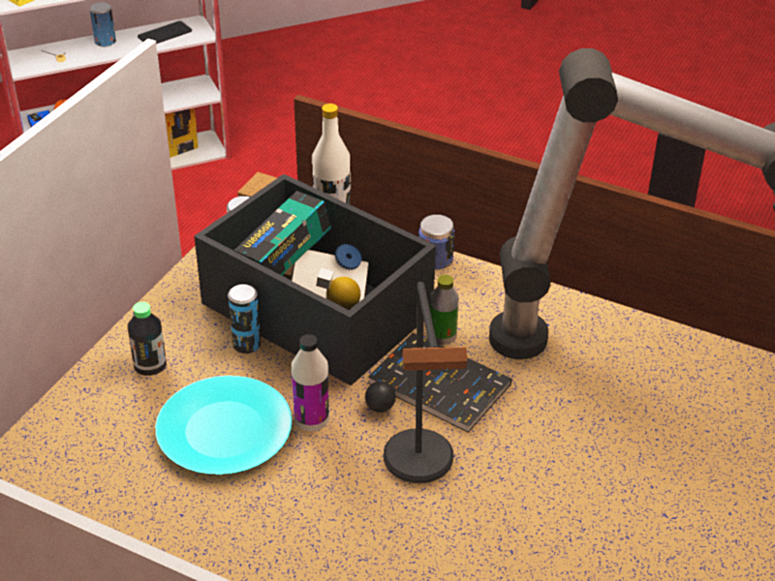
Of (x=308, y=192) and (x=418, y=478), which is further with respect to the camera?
(x=308, y=192)

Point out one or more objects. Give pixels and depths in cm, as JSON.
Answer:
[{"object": "block", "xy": [325, 279], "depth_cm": 243.5}, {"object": "book", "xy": [445, 387], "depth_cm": 239.6}]

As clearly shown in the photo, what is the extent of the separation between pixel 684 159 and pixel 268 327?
5.805 ft

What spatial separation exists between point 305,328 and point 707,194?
2.188m

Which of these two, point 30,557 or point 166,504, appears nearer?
point 30,557

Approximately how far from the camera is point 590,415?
2.367 m

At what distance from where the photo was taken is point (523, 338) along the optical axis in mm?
2471

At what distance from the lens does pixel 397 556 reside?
2.121 meters

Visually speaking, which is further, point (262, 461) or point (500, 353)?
point (500, 353)

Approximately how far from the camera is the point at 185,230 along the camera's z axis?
404.7 cm

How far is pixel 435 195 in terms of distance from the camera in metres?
2.937

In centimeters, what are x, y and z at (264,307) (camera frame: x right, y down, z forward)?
(-23.1, 3.2, 246.2)

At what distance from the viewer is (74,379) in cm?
242.9

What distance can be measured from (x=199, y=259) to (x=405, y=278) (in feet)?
1.341

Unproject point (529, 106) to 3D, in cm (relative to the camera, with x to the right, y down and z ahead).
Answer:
(50.0, -65.1, 461.0)

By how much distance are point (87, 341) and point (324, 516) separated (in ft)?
3.121

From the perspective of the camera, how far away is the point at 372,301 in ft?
7.726

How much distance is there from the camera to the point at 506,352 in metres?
2.472
